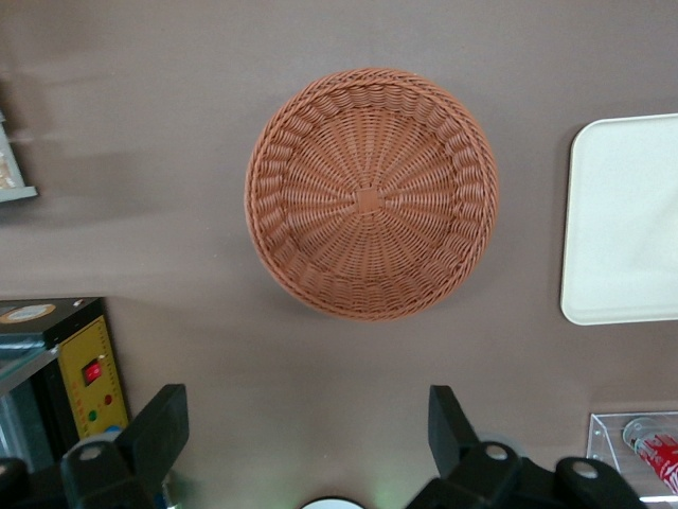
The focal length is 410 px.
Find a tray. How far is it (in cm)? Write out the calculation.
Location: (625, 212)
Edges: (619, 119), (619, 322)
Size in the image = 322 − 119 = 203 px
Physical size ≈ 26.7 cm
Distance from the camera = focal length × physical size / size in the image = 410 × 26.7 / 203 = 53.9 cm
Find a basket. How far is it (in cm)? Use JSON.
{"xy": [371, 193], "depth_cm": 51.5}
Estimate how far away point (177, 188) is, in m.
0.535
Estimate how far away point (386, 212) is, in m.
0.521
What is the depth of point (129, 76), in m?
0.500
